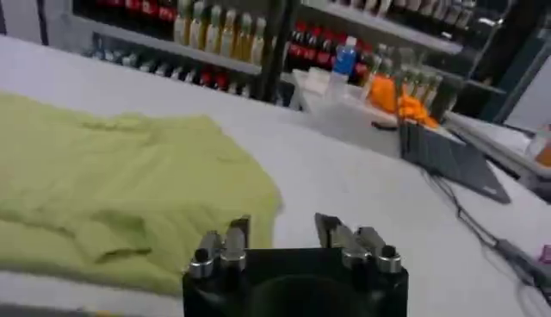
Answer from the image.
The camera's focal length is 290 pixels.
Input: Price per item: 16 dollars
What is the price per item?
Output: The price per item is 16 dollars.
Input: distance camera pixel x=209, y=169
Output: Approx. 41.2 cm.
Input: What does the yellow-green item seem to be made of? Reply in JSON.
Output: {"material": "fabric"}
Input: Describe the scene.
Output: A yellow-green garment lies on a white table in front of a two-jawed gripper. Behind it, a dark laptop, a bottle with a blue label and some orange cloth sit on a white surface. Shelves full of bottles line the background.
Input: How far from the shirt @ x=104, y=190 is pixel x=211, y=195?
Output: Approx. 11.9 cm.
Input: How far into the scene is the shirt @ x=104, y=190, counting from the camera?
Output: Approx. 31.5 cm.
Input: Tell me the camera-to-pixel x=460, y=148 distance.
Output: Approx. 85.9 cm.
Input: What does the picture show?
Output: A gripper faces a white table with a yellow-green garment on it, with a laptop and shelves of bottled drinks behind.
